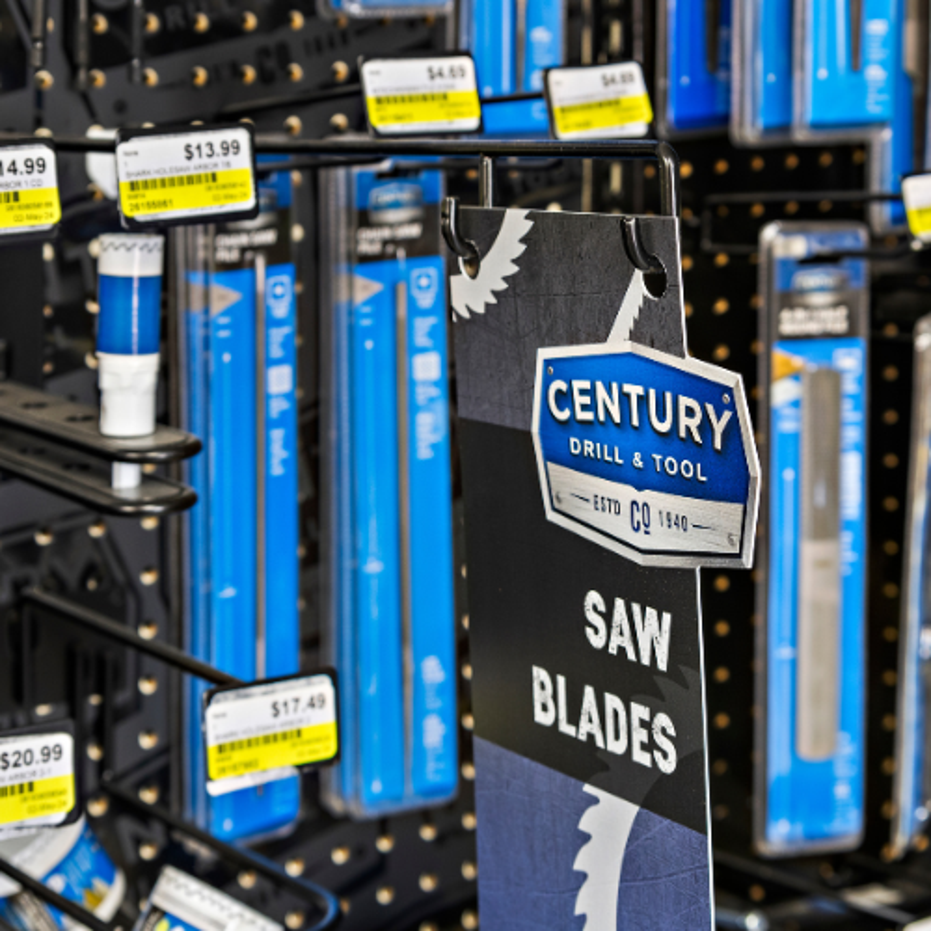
To fit around the blue sign panel @ (647, 453), the fingers should spread eight centimetres.
The distance from the blue sign panel @ (647, 453) to the price tag @ (187, 175) is twenty-two centimetres.
The length of the price tag @ (187, 175) is about five centimetres.
End to end, the blue blister package @ (241, 486) spans about thirty centimetres.
The real-world width of the blue blister package @ (241, 486) is close to five centimetres.
